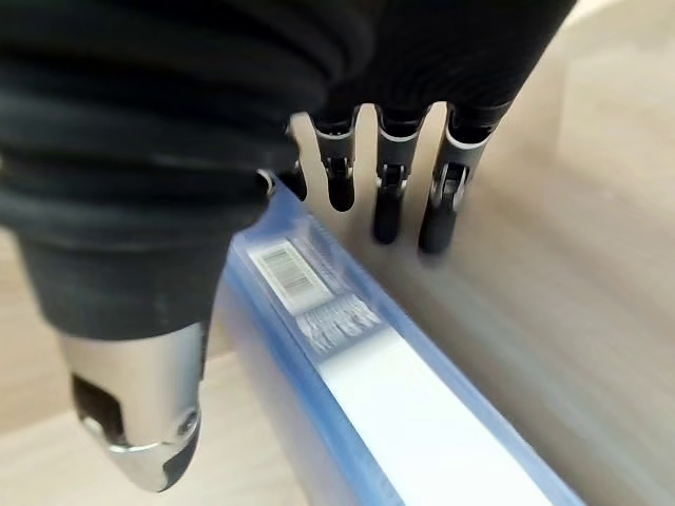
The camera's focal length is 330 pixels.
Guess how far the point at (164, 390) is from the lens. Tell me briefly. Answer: The point at (164, 390) sits about 67mm away.
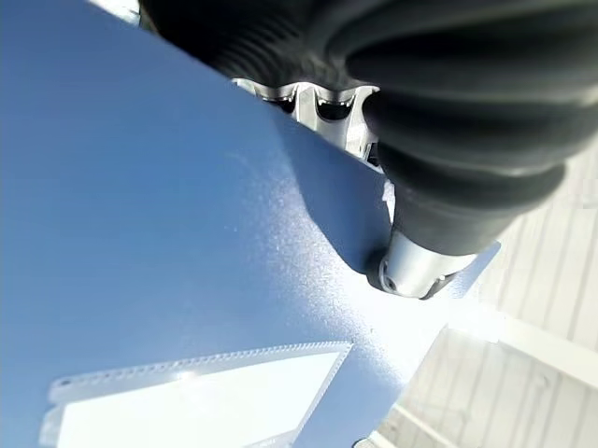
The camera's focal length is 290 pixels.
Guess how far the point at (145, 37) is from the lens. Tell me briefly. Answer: The point at (145, 37) sits about 55mm away.
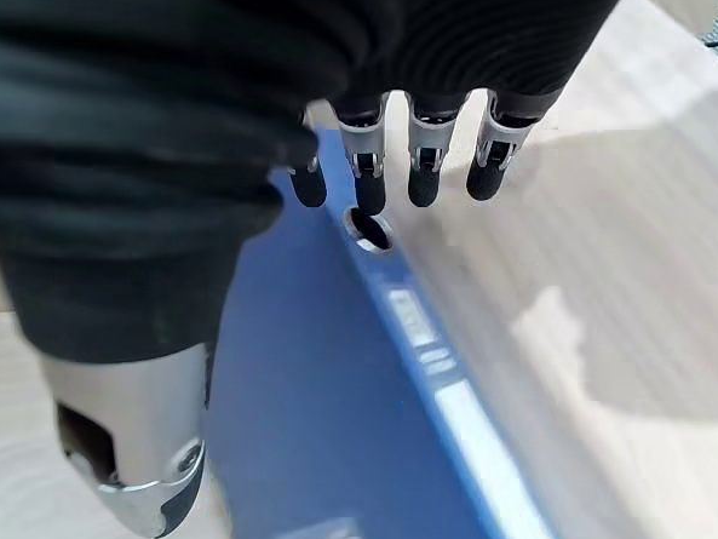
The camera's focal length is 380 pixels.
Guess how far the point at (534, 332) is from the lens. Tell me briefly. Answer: The point at (534, 332) sits about 200mm away.
